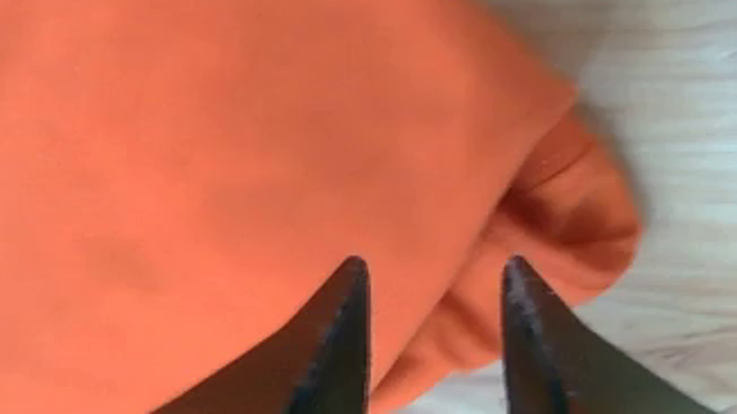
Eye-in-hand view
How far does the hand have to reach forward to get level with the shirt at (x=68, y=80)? 64 mm or so.
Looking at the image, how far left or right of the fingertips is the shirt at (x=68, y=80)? 85 mm to the left, approximately.
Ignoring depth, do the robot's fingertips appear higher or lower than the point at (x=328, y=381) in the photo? In the photo, the robot's fingertips appear higher than the point at (x=328, y=381).
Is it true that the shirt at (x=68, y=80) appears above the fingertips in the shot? Yes.
